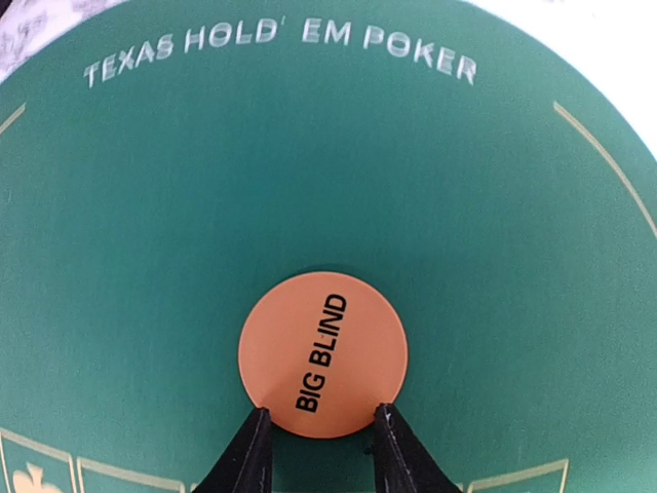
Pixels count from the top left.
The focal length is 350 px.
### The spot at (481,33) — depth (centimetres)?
Depth: 12.7 cm.

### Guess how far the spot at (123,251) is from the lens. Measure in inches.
4.1 in from the camera.

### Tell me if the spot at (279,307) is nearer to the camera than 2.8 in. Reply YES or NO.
NO

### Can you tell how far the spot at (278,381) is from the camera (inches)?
About 3.6 in from the camera.

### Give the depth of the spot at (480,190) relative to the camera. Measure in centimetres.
Depth: 11.1 cm.

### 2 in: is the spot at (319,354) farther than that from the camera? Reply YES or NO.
YES

